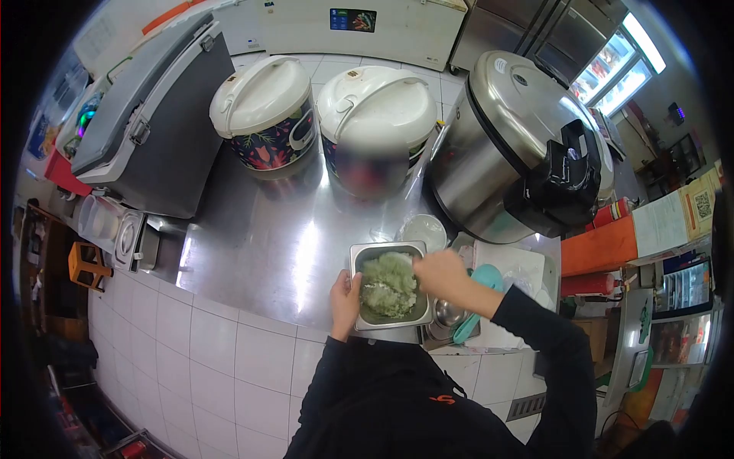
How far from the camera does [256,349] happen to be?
1.149m

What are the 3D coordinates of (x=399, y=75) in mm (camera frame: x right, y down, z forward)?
(56, -332, 383)

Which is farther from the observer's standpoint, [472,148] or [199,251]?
[199,251]

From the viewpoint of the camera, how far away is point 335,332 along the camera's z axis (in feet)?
1.301

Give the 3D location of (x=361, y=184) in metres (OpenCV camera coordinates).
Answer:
(-0.026, -0.142, 0.579)

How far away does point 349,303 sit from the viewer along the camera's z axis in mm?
406

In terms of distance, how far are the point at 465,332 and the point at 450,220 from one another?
278 mm

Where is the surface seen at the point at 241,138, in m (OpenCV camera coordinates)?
(-0.283, -0.224, 0.420)

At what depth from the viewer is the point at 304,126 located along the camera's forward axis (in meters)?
0.493

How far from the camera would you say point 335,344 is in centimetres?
38.6

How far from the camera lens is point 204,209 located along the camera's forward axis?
0.535m

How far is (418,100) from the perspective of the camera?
0.404 meters

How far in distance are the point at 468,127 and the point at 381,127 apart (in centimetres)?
17.4

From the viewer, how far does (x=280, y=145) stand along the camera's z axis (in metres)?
0.479

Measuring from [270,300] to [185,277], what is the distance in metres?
0.276

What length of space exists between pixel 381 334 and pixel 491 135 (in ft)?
1.519

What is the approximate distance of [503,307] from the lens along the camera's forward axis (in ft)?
0.985

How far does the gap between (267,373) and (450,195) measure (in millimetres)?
1348

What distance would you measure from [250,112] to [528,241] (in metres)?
0.806
